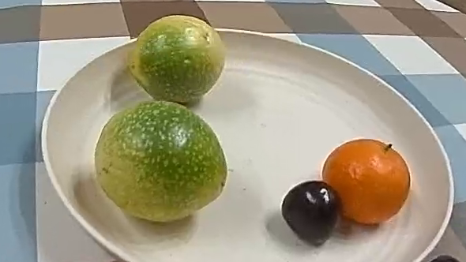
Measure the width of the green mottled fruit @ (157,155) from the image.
I'd say 5.6 centimeters.
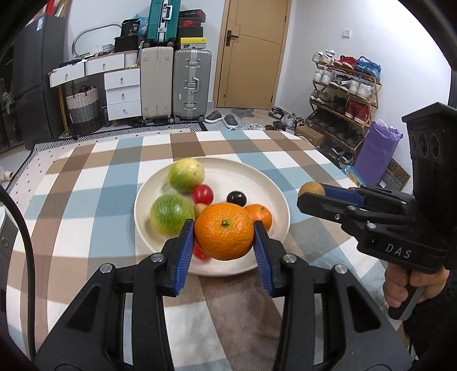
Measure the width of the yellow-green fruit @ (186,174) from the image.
I'd say 5.6 centimeters.
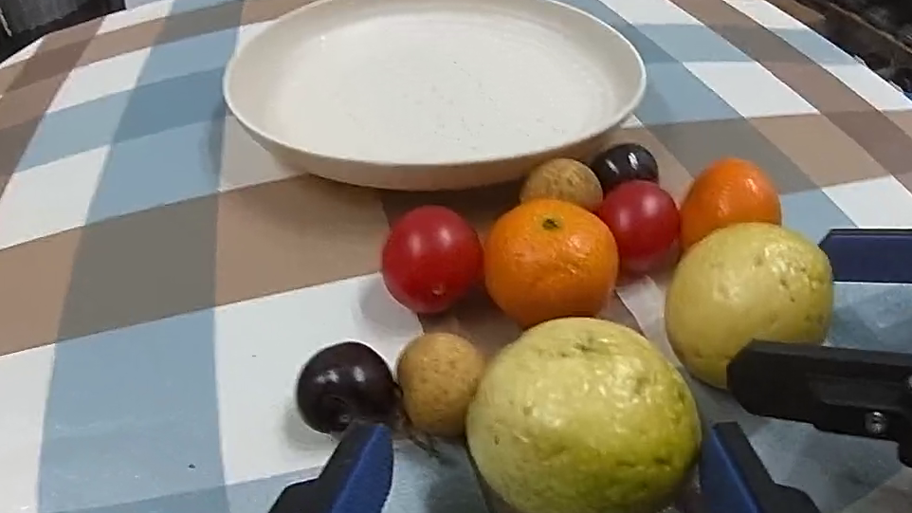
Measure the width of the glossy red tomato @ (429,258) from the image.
I'd say 3.4 centimeters.
